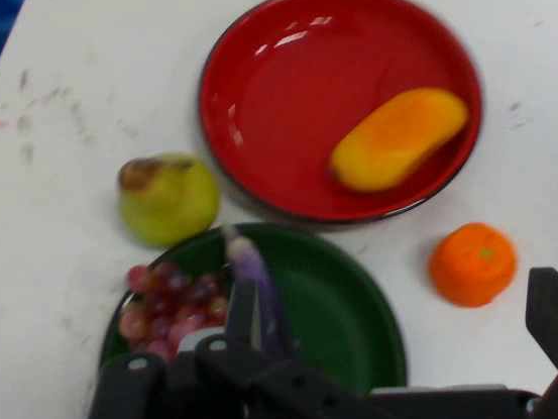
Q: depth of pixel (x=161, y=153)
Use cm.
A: 54
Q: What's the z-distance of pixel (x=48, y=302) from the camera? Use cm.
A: 49
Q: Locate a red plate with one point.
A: (x=272, y=101)
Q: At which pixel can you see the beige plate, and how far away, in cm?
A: no beige plate visible
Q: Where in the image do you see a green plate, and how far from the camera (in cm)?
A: (x=352, y=303), 46 cm
